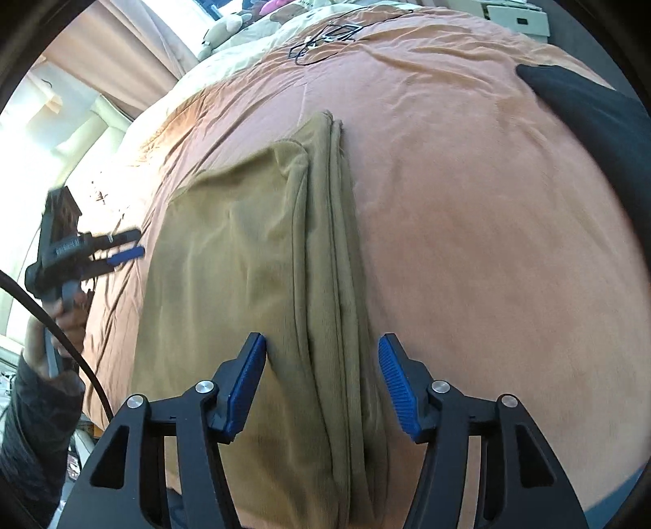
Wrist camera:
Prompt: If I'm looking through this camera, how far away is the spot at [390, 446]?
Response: 9.7 cm

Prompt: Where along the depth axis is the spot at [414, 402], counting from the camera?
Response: 6.9 cm

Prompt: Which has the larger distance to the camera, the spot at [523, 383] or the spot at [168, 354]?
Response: the spot at [168, 354]

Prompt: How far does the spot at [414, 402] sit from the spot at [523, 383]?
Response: 6.8 cm

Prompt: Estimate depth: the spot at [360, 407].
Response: 10.7 cm

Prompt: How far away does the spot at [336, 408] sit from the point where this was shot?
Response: 10.8 cm

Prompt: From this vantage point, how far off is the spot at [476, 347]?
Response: 10.2 cm

